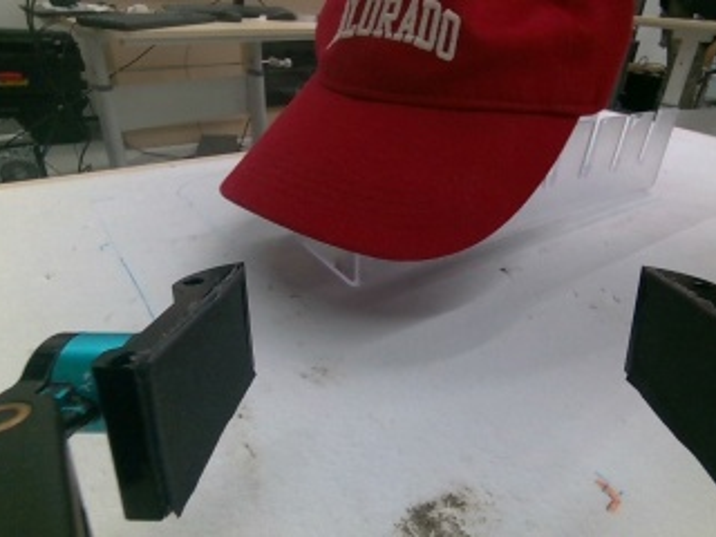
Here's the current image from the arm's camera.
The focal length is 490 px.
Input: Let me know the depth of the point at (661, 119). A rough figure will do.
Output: Around 34 centimeters
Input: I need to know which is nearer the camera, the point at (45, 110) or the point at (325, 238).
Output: The point at (325, 238)
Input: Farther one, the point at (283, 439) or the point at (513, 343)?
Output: The point at (513, 343)
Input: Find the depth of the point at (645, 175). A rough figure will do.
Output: Around 37 centimeters
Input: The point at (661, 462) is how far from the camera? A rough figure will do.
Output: Around 16 centimeters
